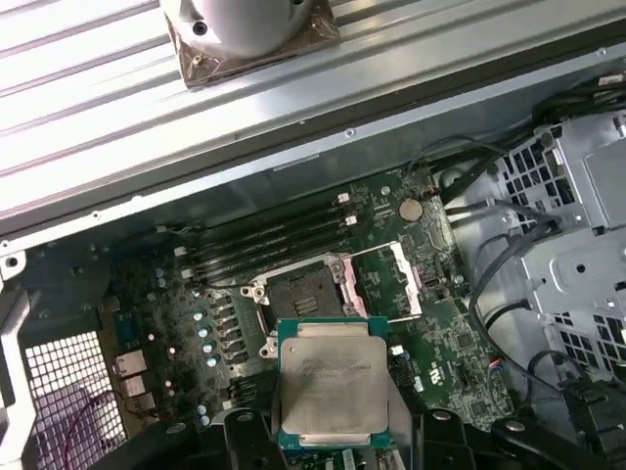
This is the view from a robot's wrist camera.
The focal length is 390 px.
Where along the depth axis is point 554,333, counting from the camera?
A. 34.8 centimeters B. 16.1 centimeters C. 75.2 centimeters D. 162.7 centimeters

A. 34.8 centimeters

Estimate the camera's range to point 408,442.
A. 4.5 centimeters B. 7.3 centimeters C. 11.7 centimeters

C. 11.7 centimeters

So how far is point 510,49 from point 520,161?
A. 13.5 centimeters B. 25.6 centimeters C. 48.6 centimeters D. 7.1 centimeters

A. 13.5 centimeters

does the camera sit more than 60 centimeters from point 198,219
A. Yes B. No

B. No

